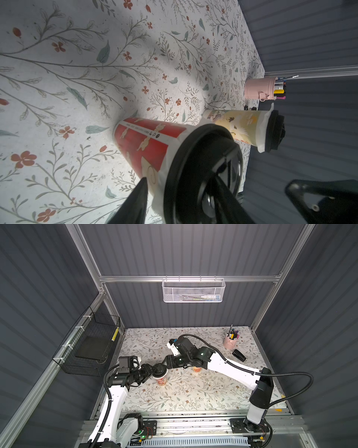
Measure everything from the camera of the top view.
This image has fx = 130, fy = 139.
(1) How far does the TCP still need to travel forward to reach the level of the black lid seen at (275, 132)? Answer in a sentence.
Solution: The approach-axis offset between the TCP and the black lid seen at (275, 132) is 146 mm.
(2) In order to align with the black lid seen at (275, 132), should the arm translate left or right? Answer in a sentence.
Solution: In this image, the black lid seen at (275, 132) sits on the gripper's right.
